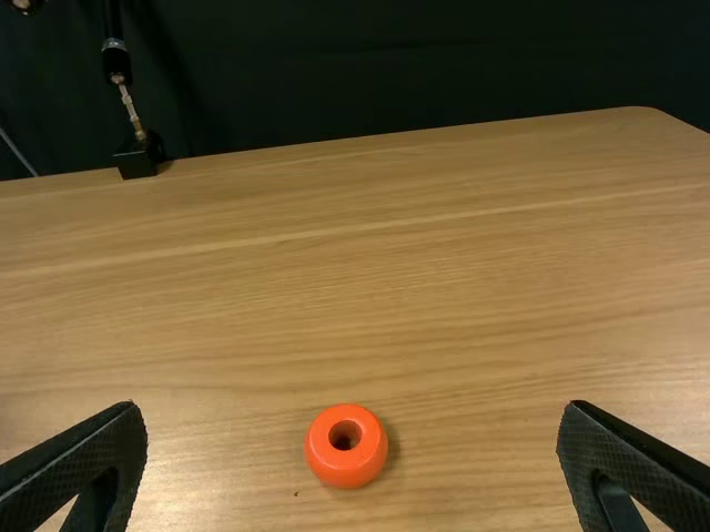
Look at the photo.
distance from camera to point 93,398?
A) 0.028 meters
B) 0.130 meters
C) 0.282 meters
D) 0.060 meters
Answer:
C
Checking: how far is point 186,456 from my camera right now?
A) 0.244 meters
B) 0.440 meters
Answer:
A
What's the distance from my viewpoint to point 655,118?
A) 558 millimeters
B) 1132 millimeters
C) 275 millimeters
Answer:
A
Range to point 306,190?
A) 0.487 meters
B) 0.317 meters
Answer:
A
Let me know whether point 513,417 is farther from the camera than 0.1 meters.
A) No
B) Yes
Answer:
B
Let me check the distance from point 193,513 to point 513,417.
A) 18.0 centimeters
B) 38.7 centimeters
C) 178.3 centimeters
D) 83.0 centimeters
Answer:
A
